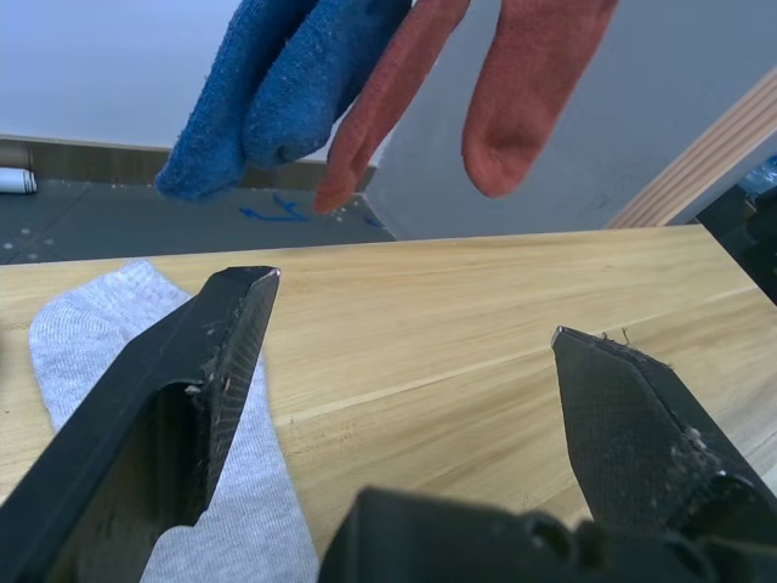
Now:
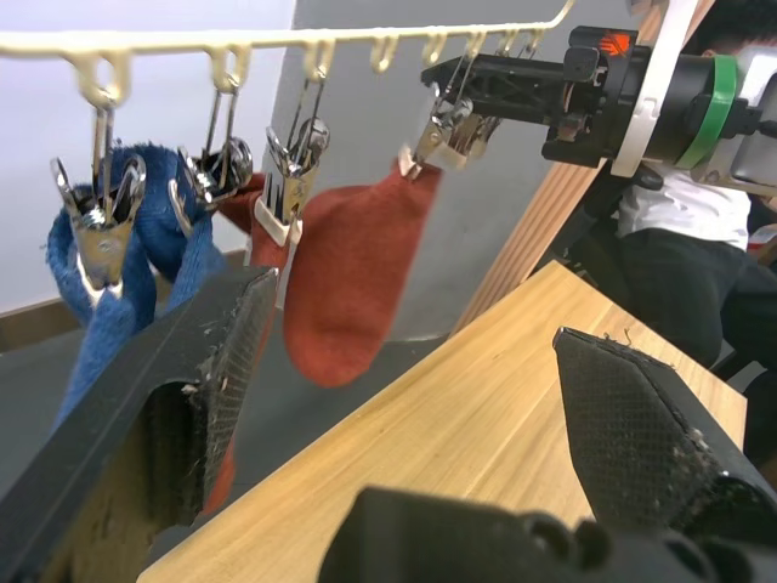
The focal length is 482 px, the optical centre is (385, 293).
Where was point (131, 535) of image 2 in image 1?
on the gripper
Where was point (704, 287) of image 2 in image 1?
out of view
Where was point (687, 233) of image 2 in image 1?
out of view
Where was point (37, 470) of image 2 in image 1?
on the gripper
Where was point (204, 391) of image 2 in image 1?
on the gripper
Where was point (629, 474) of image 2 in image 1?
on the gripper
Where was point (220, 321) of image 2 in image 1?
on the gripper
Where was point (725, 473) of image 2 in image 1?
on the gripper
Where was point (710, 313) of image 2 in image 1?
out of view
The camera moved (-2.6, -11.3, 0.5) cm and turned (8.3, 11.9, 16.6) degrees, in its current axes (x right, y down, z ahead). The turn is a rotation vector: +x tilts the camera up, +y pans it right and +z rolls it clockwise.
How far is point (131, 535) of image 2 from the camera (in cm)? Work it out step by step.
Same point in image 1: it moves with the camera, so can't triangulate
Depth ≈ 6.0 cm
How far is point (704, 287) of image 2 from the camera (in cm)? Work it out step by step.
Same point in image 1: out of view, so can't triangulate
Depth ≈ 89.6 cm
